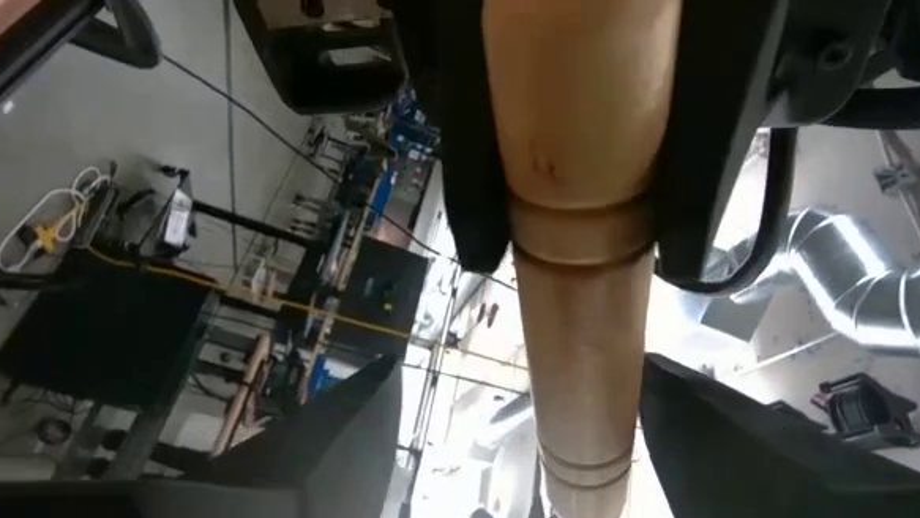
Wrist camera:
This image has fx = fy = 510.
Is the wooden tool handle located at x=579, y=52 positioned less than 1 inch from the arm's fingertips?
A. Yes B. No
B
